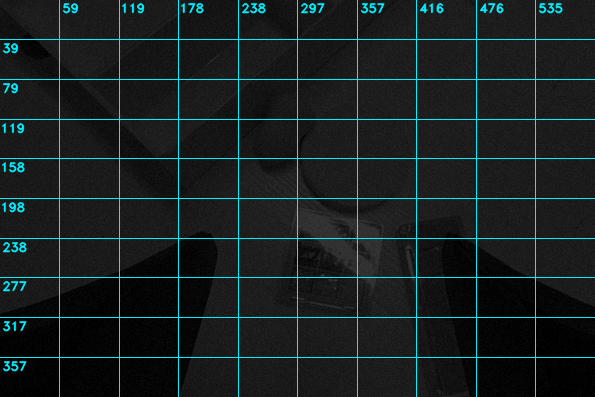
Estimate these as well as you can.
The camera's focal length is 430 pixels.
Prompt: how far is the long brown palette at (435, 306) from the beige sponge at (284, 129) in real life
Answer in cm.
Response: 17

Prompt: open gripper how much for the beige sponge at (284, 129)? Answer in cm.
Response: 3

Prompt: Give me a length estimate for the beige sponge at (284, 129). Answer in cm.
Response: 6

